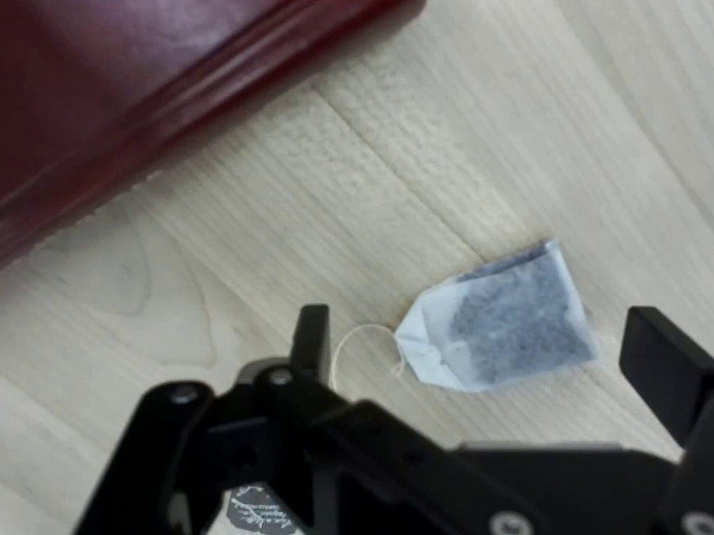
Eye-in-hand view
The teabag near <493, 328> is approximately 5.9 cm in width.
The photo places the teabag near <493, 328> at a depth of 17.7 cm.
